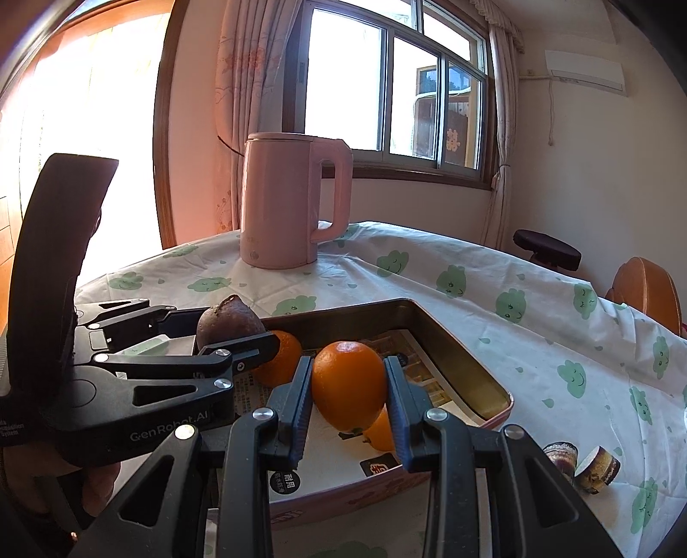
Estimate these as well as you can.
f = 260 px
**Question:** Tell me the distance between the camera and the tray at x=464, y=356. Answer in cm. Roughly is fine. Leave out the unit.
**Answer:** 19

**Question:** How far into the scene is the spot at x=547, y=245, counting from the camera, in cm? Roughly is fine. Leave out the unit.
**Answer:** 148

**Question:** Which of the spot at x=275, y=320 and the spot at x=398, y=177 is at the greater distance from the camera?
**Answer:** spot at x=398, y=177

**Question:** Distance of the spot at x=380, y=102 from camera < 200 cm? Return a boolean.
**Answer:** true

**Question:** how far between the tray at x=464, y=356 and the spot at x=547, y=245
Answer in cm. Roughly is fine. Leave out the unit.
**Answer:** 193

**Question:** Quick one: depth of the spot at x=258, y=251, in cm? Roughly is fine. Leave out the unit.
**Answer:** 40

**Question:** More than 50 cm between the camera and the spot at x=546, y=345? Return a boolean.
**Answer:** false

